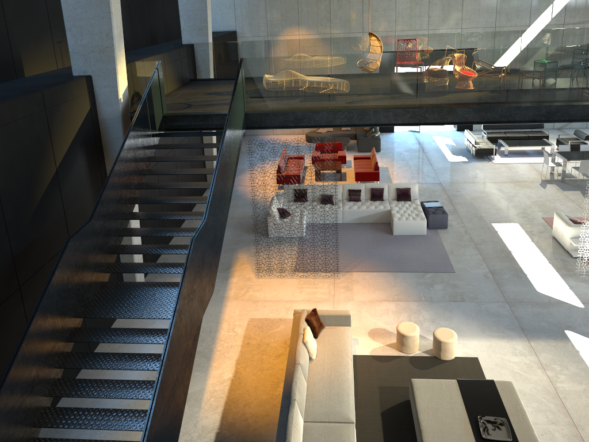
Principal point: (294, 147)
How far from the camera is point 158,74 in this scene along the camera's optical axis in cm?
1035

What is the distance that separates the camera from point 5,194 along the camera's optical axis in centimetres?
690

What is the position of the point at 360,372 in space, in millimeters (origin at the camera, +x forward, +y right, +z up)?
(8422, 1109, -3759)

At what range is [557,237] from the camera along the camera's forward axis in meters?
12.5

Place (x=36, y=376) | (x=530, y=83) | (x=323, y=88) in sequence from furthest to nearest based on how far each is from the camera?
(x=323, y=88) → (x=530, y=83) → (x=36, y=376)

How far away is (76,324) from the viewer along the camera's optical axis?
7.00 meters

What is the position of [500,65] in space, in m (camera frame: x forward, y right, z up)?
(21.31, 8.68, 3.46)

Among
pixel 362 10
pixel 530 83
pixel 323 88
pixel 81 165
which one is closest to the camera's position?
pixel 81 165

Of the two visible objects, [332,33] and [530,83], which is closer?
[530,83]

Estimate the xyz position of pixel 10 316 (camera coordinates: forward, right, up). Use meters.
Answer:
(6.95, -3.91, -2.33)

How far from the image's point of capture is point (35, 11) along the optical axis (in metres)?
9.85

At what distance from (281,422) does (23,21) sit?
8238mm

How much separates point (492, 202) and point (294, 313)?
846 cm

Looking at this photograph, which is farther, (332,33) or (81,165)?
(332,33)

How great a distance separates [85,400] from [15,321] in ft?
6.64

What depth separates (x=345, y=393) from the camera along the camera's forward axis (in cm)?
748

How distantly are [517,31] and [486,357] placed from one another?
20.7 m

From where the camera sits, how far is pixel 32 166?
7512 mm

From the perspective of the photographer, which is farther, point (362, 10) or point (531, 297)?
point (362, 10)

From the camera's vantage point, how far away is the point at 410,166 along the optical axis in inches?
729

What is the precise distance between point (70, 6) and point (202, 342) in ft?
21.5

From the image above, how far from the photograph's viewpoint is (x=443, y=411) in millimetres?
7064

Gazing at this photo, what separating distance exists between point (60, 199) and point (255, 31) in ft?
51.1
